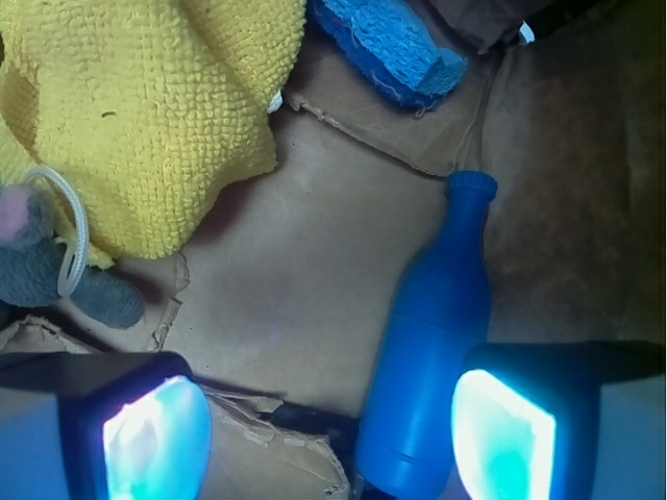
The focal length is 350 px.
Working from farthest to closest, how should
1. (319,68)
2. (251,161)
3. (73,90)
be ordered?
(319,68) > (251,161) > (73,90)

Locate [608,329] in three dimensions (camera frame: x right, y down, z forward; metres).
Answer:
(0.079, 0.020, 0.087)

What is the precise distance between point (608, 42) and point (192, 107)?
105 millimetres

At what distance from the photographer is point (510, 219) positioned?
0.122 meters

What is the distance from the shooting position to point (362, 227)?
12.9cm

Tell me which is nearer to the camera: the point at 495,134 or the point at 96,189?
the point at 96,189

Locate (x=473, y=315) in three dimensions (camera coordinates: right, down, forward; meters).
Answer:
(0.050, 0.020, 0.110)

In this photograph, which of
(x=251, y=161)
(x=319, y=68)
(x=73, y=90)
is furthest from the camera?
(x=319, y=68)

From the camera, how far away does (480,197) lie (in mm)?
119

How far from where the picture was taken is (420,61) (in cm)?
9.6

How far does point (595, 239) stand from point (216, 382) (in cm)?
13.2

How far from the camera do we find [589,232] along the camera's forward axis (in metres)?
0.094

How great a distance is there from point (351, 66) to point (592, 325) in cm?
11.3

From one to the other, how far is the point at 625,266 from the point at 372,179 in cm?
8.1

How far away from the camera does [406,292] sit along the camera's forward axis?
11.8cm

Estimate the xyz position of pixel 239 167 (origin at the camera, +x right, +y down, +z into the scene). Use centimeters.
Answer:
(-2.2, -2.5, 9.7)

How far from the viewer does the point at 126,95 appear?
0.073 m

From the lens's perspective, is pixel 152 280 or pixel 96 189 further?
pixel 152 280

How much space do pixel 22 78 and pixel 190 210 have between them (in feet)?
0.169

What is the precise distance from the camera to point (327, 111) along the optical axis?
120 millimetres

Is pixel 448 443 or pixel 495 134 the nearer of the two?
pixel 448 443

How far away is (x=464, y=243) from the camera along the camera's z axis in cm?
11.8

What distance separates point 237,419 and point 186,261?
0.058 metres
